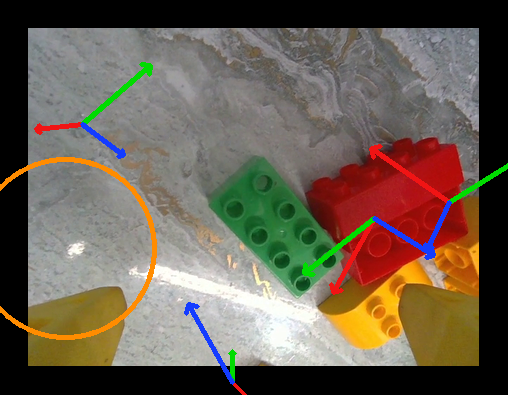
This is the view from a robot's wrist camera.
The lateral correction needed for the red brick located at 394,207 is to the right.
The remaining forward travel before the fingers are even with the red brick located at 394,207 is 3.9cm.
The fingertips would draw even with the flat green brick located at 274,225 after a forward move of 3.8cm.
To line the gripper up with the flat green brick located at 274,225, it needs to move 0.6cm to the right.
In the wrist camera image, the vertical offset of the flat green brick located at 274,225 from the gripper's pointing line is 0.7cm up.
